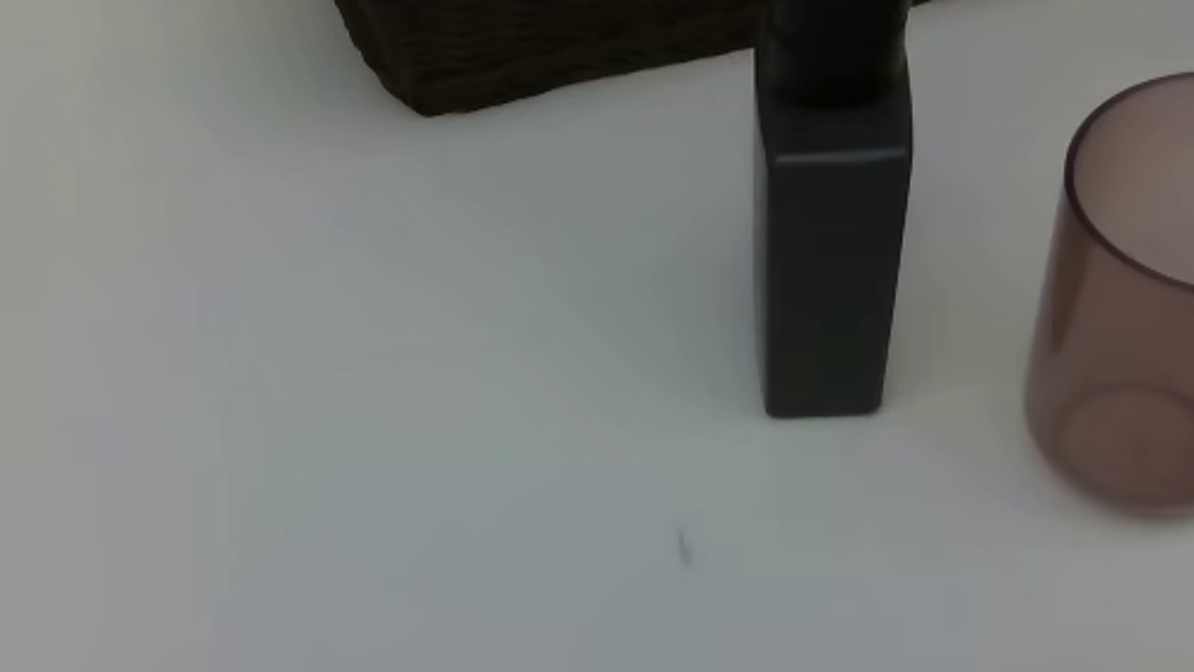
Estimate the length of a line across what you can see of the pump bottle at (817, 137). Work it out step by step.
Actual size ≈ 3.4 cm
Opposite edges: (760, 137), (910, 139)
Size in pixels = √((910 − 760)² + (139 − 137)²) = 150 px
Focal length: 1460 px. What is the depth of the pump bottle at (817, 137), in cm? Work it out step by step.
Distance from the camera = focal length × actual size ÷ size in pixels = 1460 × 3.4 ÷ 150 = 33.1 cm
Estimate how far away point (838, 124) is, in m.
0.35
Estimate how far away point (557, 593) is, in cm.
40.2
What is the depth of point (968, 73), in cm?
50.1
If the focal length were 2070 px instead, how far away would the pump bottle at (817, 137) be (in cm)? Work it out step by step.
Distance from the camera = focal length × actual size ÷ size in pixels = 2070 × 3.4 ÷ 150 = 46.9 cm
